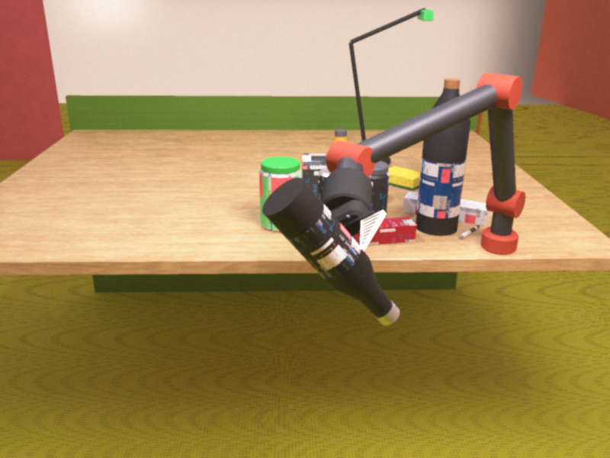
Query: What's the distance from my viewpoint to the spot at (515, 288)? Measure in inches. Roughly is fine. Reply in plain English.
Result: Approximately 91 in.
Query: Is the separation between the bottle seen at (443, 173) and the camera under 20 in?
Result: no
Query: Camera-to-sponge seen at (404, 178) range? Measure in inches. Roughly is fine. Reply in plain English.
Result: Roughly 57 in.
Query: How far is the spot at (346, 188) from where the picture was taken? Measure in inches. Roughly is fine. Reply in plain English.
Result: It's 31 in away.
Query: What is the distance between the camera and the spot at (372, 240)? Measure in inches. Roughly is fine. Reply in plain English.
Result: I'd estimate 45 in.
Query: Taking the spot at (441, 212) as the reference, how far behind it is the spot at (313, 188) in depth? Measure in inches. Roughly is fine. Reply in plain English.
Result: By about 8 in.
